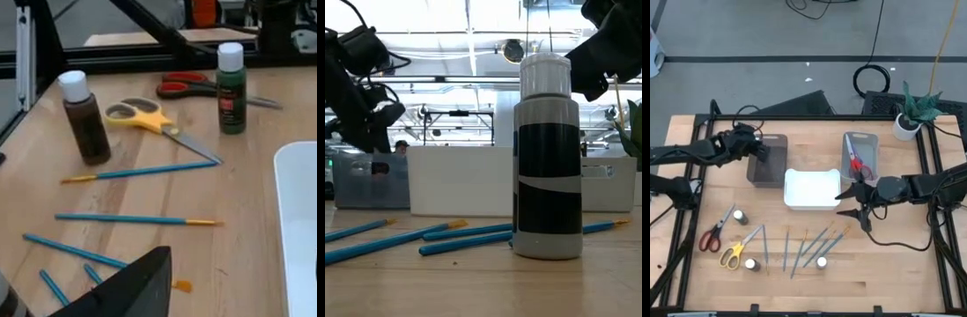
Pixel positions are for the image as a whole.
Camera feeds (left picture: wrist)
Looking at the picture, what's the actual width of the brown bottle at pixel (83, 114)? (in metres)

0.032m.

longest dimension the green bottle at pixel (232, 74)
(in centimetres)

10.0cm.

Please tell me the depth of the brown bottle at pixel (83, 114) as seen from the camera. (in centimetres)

37.0cm.

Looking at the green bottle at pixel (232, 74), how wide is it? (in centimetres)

3.4cm.

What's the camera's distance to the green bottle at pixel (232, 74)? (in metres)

0.387m.

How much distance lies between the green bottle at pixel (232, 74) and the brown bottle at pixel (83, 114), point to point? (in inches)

6.3in.

